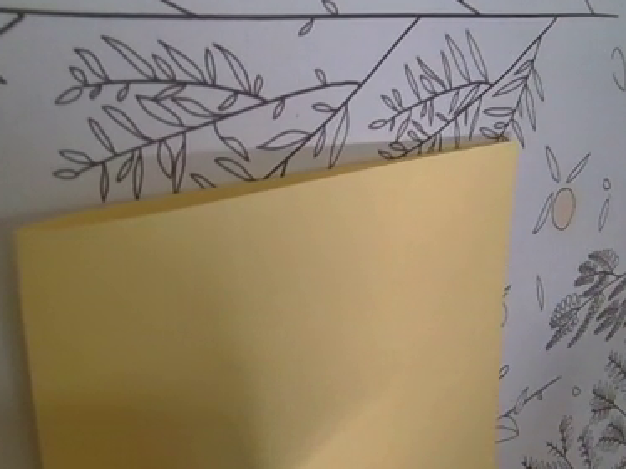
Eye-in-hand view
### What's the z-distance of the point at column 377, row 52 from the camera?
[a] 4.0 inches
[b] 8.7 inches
a

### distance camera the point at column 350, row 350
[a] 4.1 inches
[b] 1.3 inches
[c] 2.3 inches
a

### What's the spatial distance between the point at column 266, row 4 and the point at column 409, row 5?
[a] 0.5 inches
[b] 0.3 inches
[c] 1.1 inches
c

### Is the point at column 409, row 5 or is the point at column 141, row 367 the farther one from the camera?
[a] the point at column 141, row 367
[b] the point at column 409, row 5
b

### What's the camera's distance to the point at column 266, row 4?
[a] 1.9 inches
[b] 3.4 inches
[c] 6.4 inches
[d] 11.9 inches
b

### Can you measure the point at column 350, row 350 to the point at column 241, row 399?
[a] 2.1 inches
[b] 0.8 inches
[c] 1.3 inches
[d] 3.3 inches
b

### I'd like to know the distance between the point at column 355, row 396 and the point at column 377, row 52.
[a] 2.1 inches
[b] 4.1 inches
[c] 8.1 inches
a

